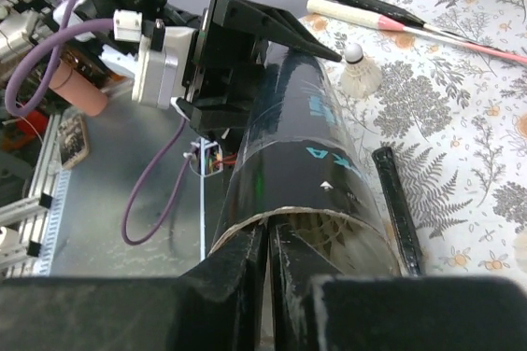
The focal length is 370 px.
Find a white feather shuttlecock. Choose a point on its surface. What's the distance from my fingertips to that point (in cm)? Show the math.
Where the fingertips would meet: pixel (265, 216), depth ~ 14.9 cm
White feather shuttlecock: pixel (363, 76), depth ~ 55.9 cm
Ahead = object depth - fingertip depth = 55.9 - 14.9 = 41.0 cm
Right of the fingertips ~ 14.4 cm
Down from the fingertips ~ -16.1 cm
Straight-line distance = sqrt(ahead**2 + right**2 + down**2) = sqrt(41.0**2 + 14.4**2 + (-16.1)**2) = 46.3 cm
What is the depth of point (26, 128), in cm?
237.4
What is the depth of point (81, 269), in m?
0.656
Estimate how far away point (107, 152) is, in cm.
77.8
